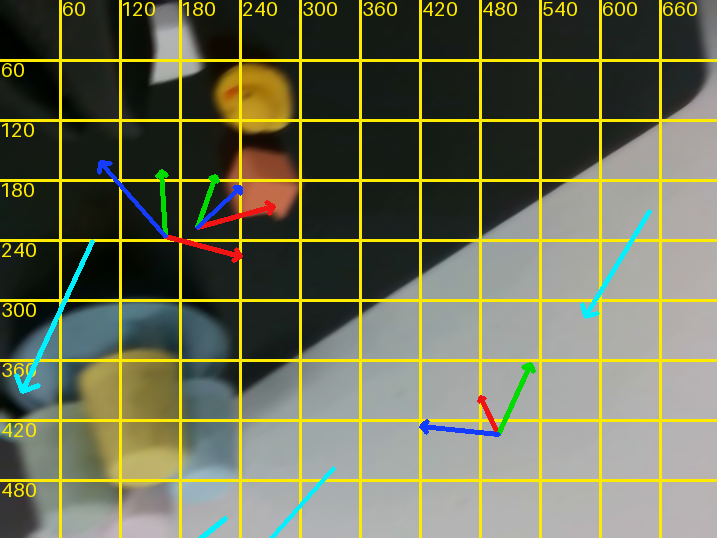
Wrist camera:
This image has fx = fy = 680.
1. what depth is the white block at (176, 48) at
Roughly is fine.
0.41 meters
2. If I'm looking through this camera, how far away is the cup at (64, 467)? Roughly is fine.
0.55 meters
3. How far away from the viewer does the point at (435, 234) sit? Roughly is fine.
0.68 meters
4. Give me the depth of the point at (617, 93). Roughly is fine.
0.61 meters
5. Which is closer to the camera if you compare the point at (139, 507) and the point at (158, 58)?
the point at (158, 58)
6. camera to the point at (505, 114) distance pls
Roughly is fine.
0.58 meters
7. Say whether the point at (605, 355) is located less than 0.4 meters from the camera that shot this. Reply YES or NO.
NO
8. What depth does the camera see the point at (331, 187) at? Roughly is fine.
0.58 meters
